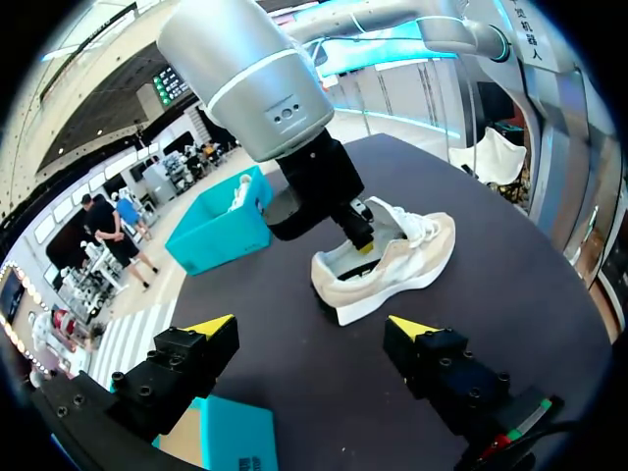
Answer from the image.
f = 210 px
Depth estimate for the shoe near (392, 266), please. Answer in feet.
0.9 feet

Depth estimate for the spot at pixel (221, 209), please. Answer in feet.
2.8 feet

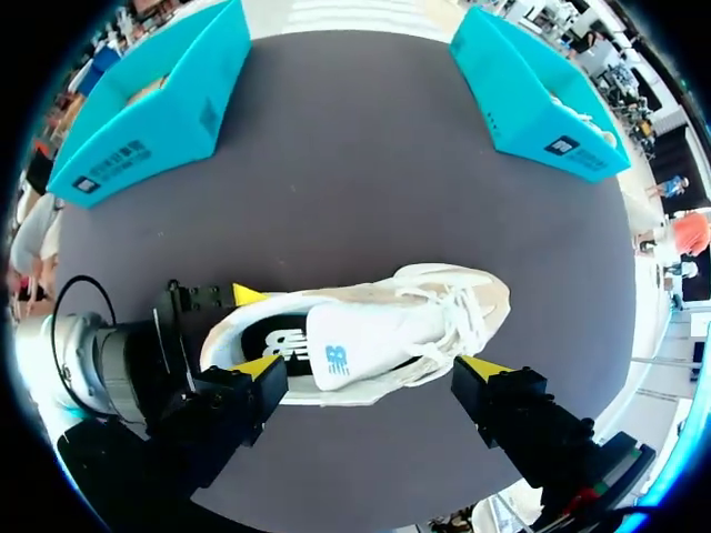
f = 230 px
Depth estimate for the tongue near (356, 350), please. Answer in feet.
0.5 feet

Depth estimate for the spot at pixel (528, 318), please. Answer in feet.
0.9 feet

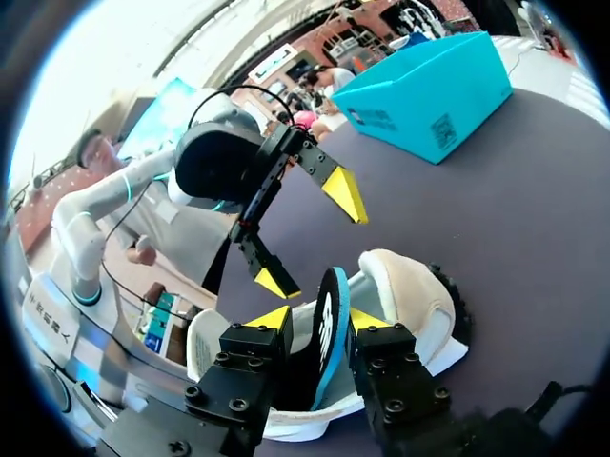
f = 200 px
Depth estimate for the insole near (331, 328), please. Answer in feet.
0.3 feet

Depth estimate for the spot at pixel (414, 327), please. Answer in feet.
0.3 feet

